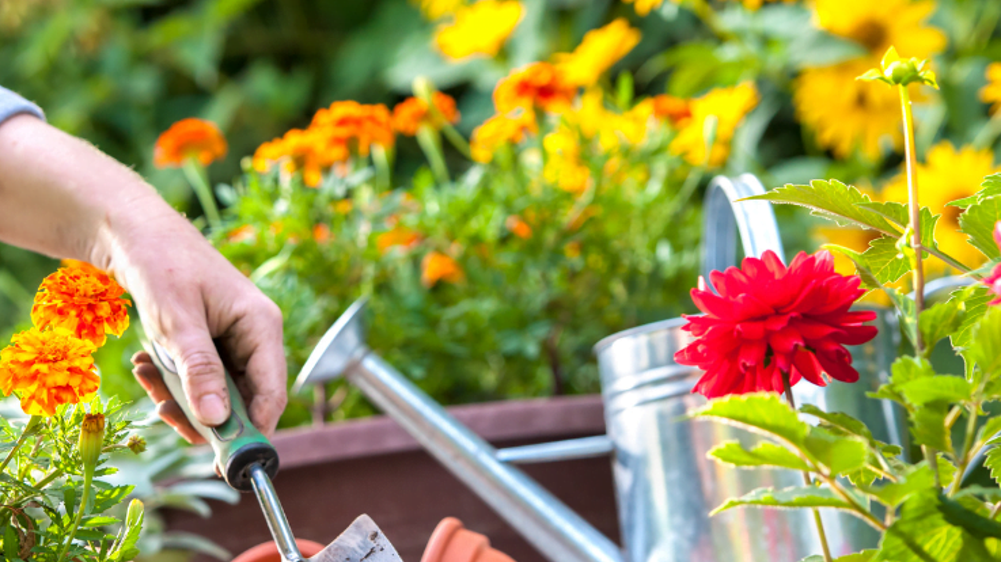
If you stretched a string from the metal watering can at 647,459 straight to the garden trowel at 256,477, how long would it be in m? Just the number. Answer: 0.35
